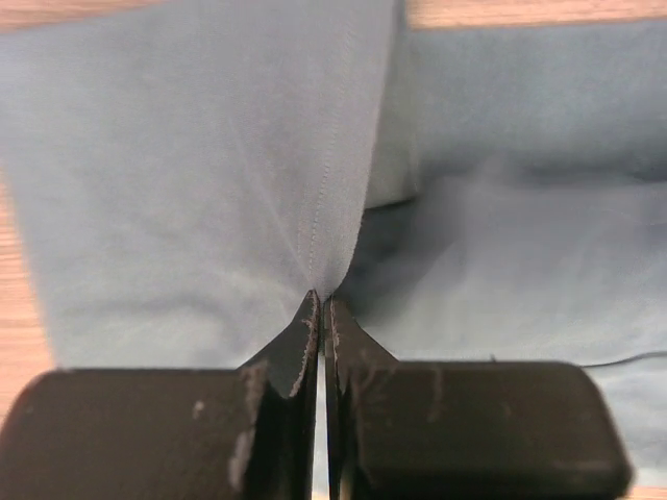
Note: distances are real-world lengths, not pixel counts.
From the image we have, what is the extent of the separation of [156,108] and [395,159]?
11.3cm

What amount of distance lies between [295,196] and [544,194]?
0.115 meters

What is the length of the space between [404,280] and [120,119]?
15.6 centimetres

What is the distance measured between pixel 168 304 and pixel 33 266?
78 millimetres

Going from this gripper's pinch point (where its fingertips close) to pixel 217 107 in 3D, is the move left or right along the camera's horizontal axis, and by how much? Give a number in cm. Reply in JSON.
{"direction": "left", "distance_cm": 5.0}

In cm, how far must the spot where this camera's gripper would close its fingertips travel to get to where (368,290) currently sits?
5.9

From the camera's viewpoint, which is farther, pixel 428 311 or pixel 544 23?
pixel 428 311

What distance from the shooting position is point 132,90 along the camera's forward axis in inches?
7.32

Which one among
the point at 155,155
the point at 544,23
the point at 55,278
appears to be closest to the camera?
the point at 544,23

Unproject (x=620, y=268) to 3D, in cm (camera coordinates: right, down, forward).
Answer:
(13.9, 0.8, 19.6)

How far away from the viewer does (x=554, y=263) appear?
0.195 metres

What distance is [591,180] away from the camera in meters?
0.184

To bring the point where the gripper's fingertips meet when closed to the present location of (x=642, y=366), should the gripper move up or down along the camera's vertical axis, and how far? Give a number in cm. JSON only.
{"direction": "down", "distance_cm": 4.1}

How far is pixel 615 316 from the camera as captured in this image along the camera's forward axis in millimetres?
202

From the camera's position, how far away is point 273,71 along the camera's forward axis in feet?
0.587

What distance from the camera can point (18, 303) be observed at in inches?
9.10

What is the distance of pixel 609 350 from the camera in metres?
0.207

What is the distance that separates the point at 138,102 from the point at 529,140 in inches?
7.05

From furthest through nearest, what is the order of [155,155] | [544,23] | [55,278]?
[55,278] → [155,155] → [544,23]

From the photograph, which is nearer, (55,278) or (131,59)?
(131,59)

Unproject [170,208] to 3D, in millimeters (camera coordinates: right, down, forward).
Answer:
(-82, -22, 204)

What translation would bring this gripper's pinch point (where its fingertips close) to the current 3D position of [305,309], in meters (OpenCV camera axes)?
(-0.005, -0.001, -0.024)

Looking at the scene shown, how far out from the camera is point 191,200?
202 mm

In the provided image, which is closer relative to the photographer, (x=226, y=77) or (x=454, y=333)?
(x=226, y=77)

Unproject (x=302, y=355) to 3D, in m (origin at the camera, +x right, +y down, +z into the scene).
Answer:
(-0.007, 0.022, 0.089)

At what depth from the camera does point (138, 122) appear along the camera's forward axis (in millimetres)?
191

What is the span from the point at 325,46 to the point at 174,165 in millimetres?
89
